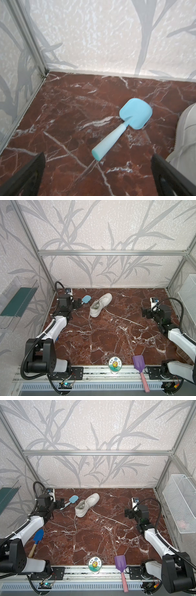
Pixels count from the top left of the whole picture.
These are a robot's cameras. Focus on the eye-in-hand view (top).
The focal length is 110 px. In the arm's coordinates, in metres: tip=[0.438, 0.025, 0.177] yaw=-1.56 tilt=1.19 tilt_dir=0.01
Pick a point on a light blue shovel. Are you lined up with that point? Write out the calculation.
Light blue shovel: pixel (120, 130)
Going straight down, the gripper lands at: (96, 185)
Gap right in the image ≈ 0.061 m
Gap up in the image ≈ 0.098 m
Image right, in the arm's axes = (cos(yaw), sin(yaw)) = (cos(-1.56), sin(-1.56)) = (0.011, -1.000)
Image up, in the arm's axes = (-sin(yaw), cos(yaw)) = (1.000, 0.011)
Move = gap right × image right + gap up × image up = 0.061 × (0.011, -1.000) + 0.098 × (1.000, 0.011) = (0.099, -0.060) m
New position = tip + move = (0.438, 0.025) + (0.099, -0.060) = (0.537, -0.035) m
Length of the move = √(0.099² + (-0.060)²) = 0.116 m
Lined up (within 0.02 m)? 0.116 ≥ 0.02, so no
